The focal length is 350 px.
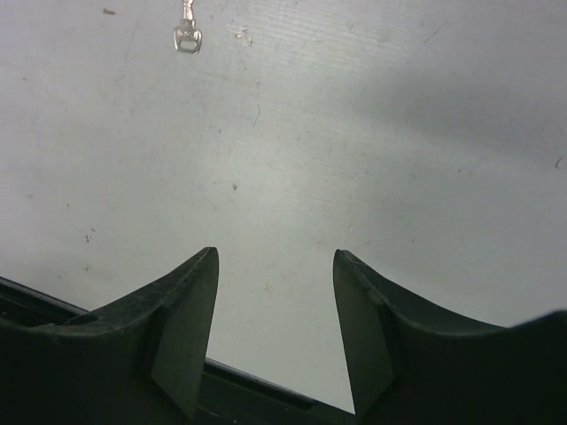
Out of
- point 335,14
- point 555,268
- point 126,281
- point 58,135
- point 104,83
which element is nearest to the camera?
point 335,14

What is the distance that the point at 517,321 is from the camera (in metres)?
0.302

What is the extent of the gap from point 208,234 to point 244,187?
0.219ft

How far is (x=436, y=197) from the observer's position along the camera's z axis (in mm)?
284

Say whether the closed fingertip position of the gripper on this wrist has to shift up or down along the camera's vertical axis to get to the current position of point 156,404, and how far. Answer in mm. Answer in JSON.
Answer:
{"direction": "down", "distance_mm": 24}

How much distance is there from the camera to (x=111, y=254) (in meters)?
0.401

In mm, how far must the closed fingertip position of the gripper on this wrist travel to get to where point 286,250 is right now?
189

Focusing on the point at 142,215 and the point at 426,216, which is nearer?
the point at 426,216

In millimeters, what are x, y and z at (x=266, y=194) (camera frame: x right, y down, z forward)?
(-14, -16, 322)

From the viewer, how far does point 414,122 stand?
268mm

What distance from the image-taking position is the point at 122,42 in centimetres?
30.7

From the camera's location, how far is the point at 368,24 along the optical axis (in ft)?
0.831

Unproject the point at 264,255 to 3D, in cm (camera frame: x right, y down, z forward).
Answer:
(-1.7, 4.4, 34.6)

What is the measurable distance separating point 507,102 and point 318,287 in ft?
0.721

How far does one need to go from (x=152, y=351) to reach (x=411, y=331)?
0.052m

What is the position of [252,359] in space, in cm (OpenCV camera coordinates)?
(-3.3, 17.0, 40.0)

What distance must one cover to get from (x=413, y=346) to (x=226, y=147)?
0.277 m

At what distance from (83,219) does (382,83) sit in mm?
344

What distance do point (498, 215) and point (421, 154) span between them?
0.079 m

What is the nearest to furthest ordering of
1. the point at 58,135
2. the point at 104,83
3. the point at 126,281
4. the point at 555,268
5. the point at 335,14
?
the point at 335,14 < the point at 555,268 < the point at 104,83 < the point at 58,135 < the point at 126,281

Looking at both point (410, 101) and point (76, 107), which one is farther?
point (76, 107)

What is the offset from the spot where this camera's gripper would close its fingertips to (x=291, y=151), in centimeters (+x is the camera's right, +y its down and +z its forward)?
(1.1, -7.0, 15.3)

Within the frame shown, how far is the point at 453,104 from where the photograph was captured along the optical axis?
0.257 m

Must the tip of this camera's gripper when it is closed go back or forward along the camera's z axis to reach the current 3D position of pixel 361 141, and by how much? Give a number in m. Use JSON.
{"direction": "forward", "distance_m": 0.134}

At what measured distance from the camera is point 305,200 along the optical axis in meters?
0.315

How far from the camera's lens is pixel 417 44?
250mm
